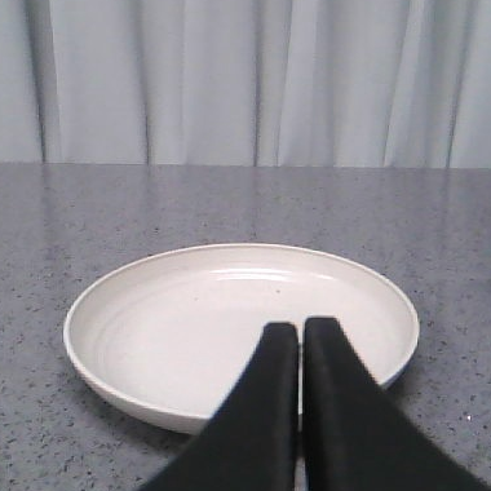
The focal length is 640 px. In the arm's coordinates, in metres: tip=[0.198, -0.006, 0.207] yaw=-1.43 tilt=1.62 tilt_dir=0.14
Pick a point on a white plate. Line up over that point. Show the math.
White plate: pixel (159, 308)
Going straight down, the gripper lands: below the picture
Offset right in the picture: about -0.077 m
Offset up in the picture: about 0.257 m
Picture right, in the arm's axes = (cos(yaw), sin(yaw)) = (cos(-1.43), sin(-1.43)) = (0.140, -0.990)
Picture up, in the arm's axes = (-sin(yaw), cos(yaw)) = (0.990, 0.140)
Move = offset right * picture right + offset up * picture up = -0.077 * (0.140, -0.990) + 0.257 * (0.990, 0.140) = (0.244, 0.112) m
Target = tip + move = (0.198, -0.006) + (0.244, 0.112) = (0.442, 0.106) m
Length of the move = sqrt(0.244^2 + 0.112^2) = 0.268 m
Already lined up (within 0.02 m)? 0.268 >= 0.02, so no
